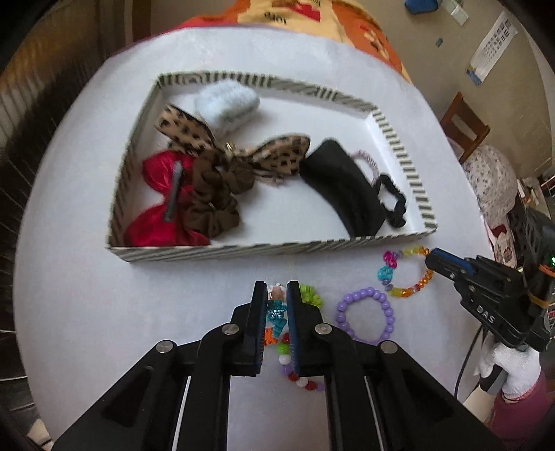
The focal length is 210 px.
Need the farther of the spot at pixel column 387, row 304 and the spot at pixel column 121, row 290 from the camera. The spot at pixel column 387, row 304 is further away.
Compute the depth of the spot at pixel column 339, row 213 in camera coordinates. 20.6 centimetres, roughly.
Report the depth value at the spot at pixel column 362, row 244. It's roughly 18.7 centimetres from the lens.
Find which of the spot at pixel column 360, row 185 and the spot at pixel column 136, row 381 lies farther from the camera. The farther one is the spot at pixel column 360, row 185.
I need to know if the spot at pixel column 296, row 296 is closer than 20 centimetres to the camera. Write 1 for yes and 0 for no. 1
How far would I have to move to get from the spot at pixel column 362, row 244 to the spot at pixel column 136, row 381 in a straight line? About 19.3 centimetres, straight-line.
